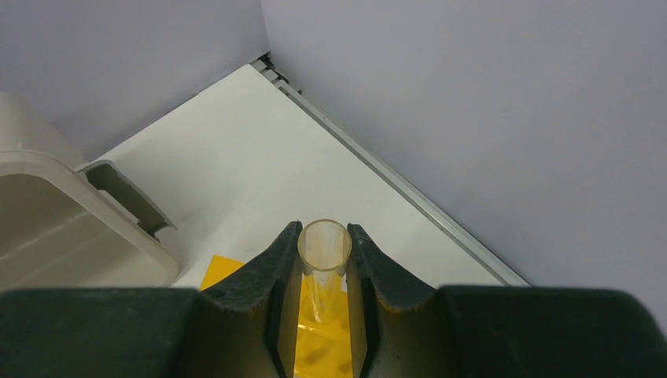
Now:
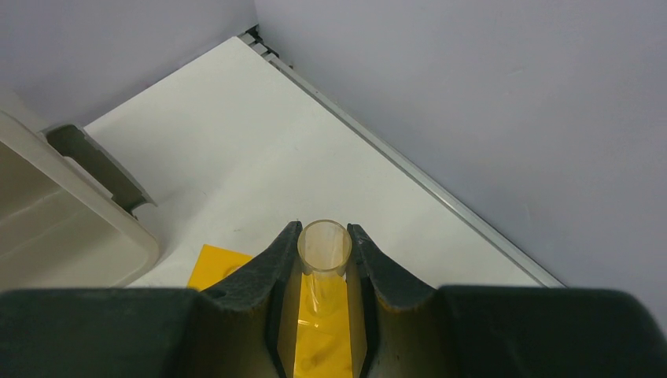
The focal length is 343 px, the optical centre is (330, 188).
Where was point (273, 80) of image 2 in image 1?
[282, 107]
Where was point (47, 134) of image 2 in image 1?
[87, 172]
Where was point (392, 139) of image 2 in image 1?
[393, 162]
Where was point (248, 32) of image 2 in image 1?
[260, 59]
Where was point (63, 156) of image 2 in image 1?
[97, 189]
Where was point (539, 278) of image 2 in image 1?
hidden
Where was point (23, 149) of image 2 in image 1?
[68, 188]
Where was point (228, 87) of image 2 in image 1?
[240, 113]
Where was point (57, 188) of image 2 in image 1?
[84, 210]
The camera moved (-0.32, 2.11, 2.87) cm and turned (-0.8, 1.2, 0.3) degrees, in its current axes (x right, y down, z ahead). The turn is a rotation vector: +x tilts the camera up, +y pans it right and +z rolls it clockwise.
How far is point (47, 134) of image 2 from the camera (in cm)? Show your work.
In image 1: (87, 172)
Lens distortion: small
Without the rotation = (87, 172) rotated by (0.8, -1.2, -0.3) degrees = (76, 168)
Parallax in y = 168 - 134 = 34 px
Pixels from centre = 168 - 188 = -20 px
Depth = (focal length * move down - pixels from centre * move ahead) / parallax = (343 * 2.11 - (-20) * 2.87) / 34 = (723.73 - (-57.4)) / 34 = 781.13 / 34 = 23.0 cm
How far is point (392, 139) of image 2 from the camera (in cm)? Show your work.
In image 1: (393, 162)
Lens distortion: small
Without the rotation = (393, 162) rotated by (0.8, -1.2, -0.3) degrees = (386, 157)
Parallax in y = 157 - 139 = 18 px
Pixels from centre = 157 - 188 = -31 px
Depth = (focal length * move down - pixels from centre * move ahead) / parallax = (343 * 2.11 - (-31) * 2.87) / 18 = (723.73 - (-88.97)) / 18 = 812.7 / 18 = 45.2 cm
